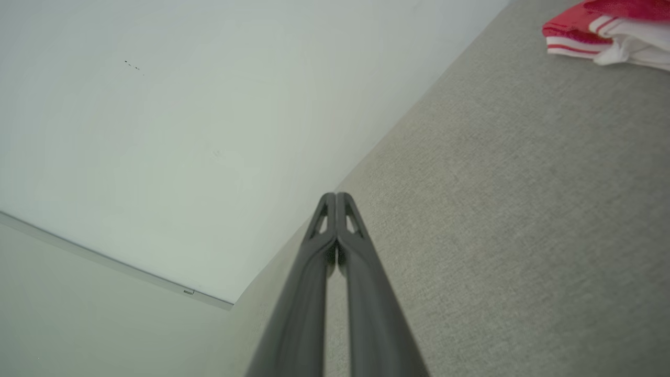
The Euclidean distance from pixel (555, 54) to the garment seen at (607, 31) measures 6.6cm.
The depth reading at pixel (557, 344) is 12.9cm.
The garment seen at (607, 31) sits 16.2cm from the camera.
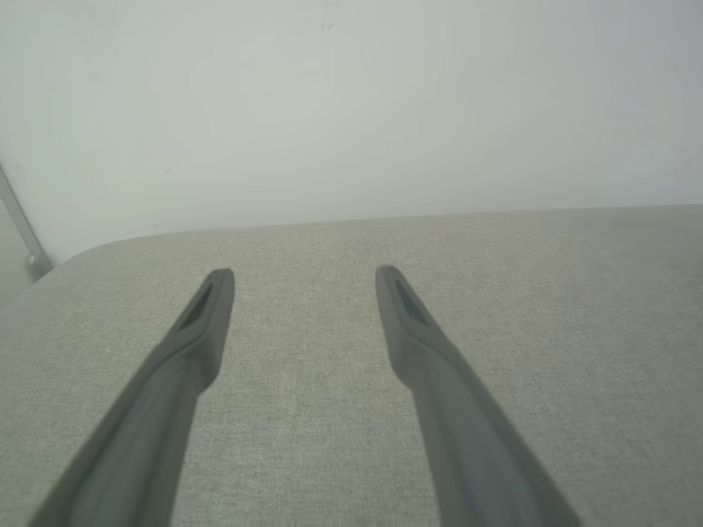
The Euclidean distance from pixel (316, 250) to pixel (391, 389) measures 21.4cm.
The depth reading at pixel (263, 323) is 31.0cm.
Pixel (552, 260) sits 37.7cm from the camera.
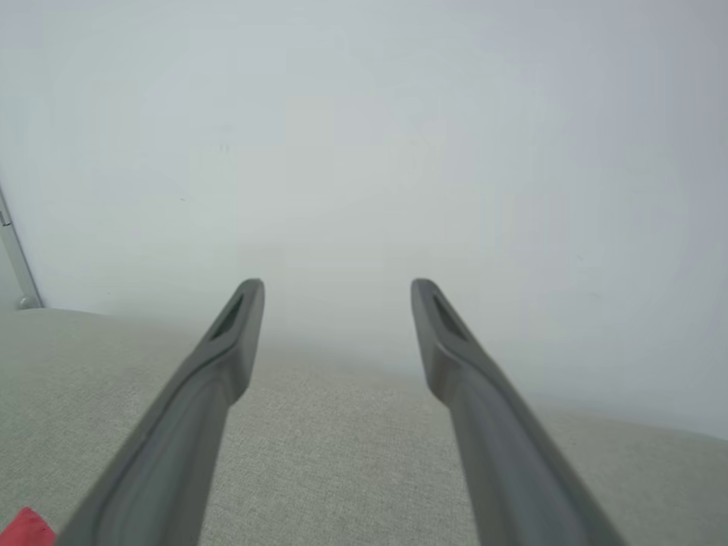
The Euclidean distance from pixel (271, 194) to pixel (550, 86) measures 40.9cm.
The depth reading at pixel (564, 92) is 44.1cm.
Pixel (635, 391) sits 54.0cm from the camera.
